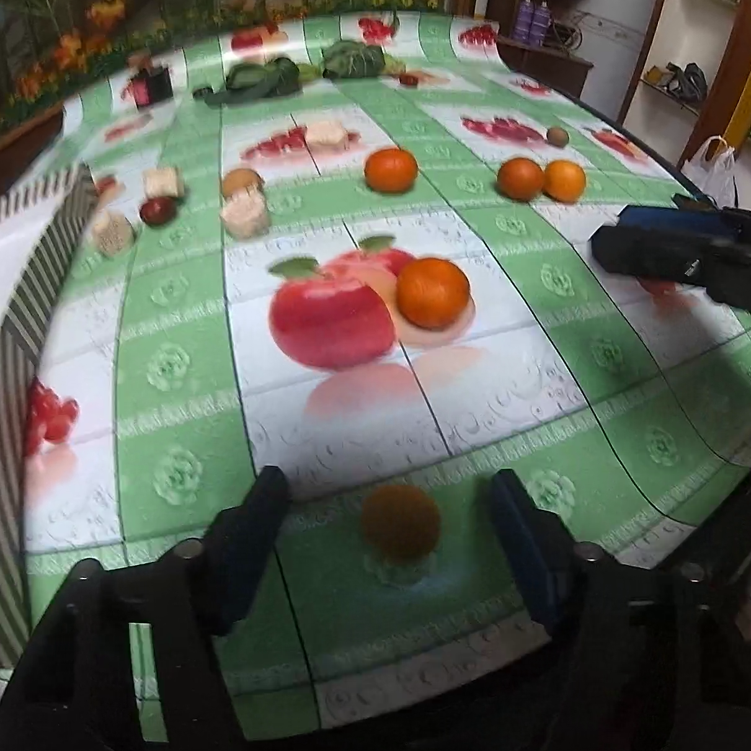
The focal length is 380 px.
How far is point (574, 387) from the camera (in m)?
0.155
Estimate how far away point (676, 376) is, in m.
0.163
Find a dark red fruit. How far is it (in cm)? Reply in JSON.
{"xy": [158, 209], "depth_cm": 19.0}
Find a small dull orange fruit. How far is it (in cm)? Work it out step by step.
Pixel: (400, 522)
Opposite edges: (359, 524), (441, 524)
Size in the image = 441 − 359 = 82 px
Actual size ≈ 2.4 cm
Distance from the camera = focal length × actual size / size in the image = 380 × 2.4 / 82 = 11.1 cm
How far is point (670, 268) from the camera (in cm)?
10.3
